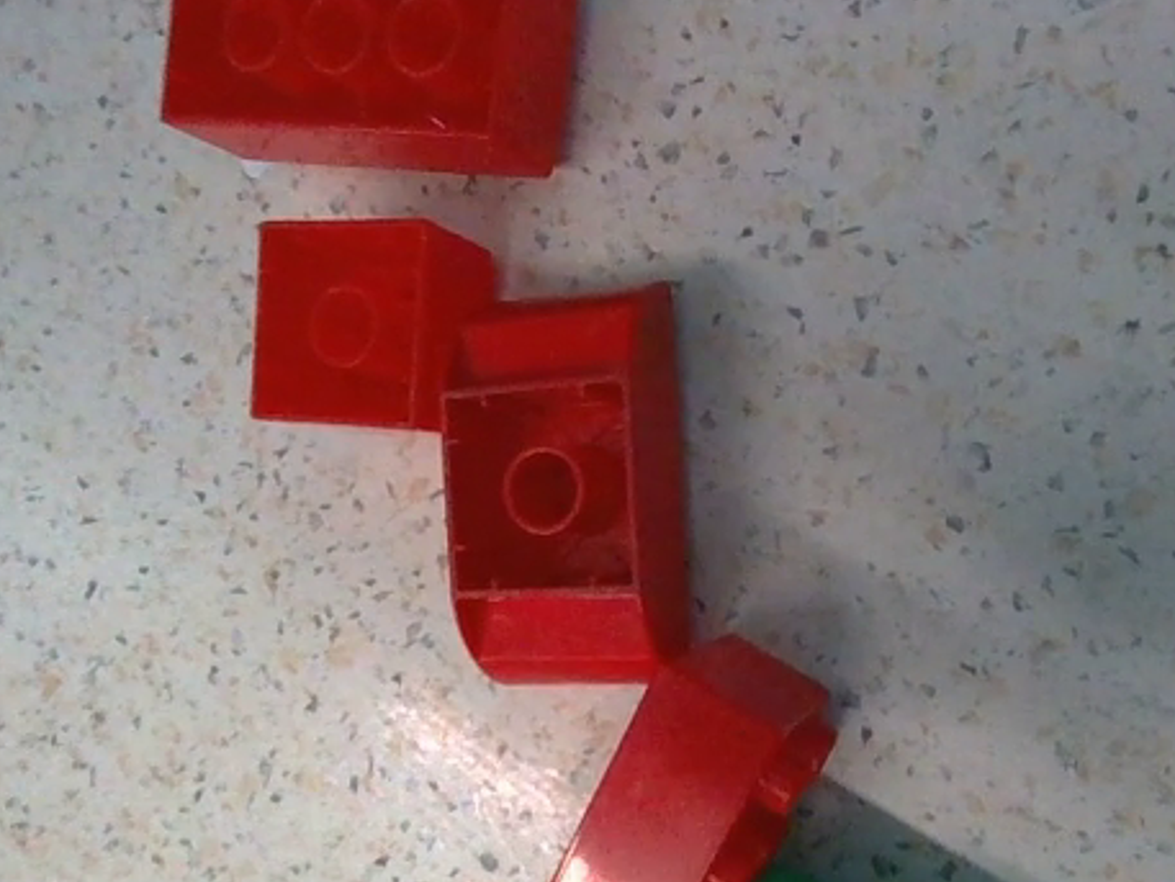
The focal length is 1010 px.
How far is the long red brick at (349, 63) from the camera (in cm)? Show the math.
Actual size ≈ 6.7 cm
Edge pixels: (165, 63), (574, 63)
Size in pixels = 574 - 165 = 409 px
Distance from the camera = focal length × actual size / size in pixels = 1010 × 6.7 / 409 = 16.5 cm
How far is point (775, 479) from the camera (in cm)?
16.0
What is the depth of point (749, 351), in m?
0.160
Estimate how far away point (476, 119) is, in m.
0.148
